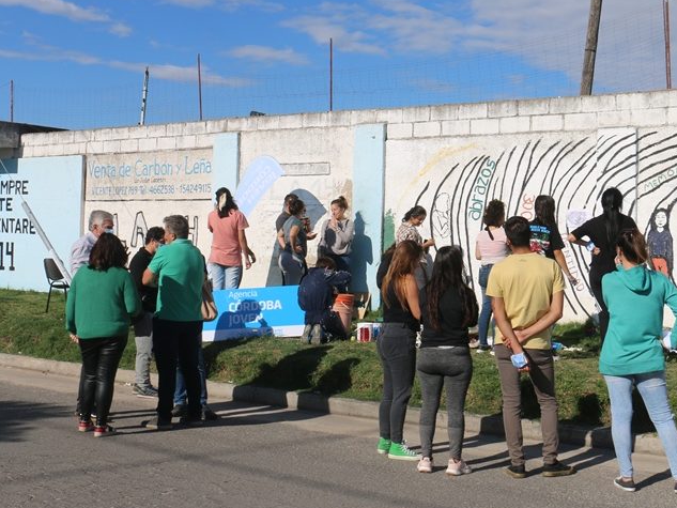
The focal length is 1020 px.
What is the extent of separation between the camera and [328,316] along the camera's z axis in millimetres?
12518

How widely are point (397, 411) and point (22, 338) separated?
7.58 metres

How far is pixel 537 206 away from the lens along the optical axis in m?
10.6

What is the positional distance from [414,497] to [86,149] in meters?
14.3

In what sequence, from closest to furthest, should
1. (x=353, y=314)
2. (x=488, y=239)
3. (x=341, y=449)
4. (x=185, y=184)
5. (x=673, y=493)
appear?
(x=673, y=493) < (x=341, y=449) < (x=488, y=239) < (x=353, y=314) < (x=185, y=184)

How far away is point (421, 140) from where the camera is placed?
48.2 feet

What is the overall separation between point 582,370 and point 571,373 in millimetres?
258

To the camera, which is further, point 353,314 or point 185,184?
point 185,184

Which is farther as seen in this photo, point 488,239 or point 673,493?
point 488,239

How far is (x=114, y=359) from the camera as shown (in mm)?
8744

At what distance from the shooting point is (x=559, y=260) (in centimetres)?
1037

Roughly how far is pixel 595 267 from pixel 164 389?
4.28 meters

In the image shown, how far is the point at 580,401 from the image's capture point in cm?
901

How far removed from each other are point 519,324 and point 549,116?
6.78m

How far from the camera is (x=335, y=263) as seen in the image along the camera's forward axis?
14.2 metres

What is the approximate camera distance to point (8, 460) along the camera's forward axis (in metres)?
7.57

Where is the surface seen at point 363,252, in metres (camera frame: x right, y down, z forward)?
(0.36, -0.02, 15.13)

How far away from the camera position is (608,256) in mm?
9785

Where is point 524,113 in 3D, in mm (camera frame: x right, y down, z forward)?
(2506, -1887, 13747)

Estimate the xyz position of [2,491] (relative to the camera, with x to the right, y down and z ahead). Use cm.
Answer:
(-217, 153, 665)

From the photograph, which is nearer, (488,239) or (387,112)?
(488,239)

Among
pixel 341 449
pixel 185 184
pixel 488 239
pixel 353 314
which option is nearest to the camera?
pixel 341 449

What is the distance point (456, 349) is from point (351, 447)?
5.21 ft
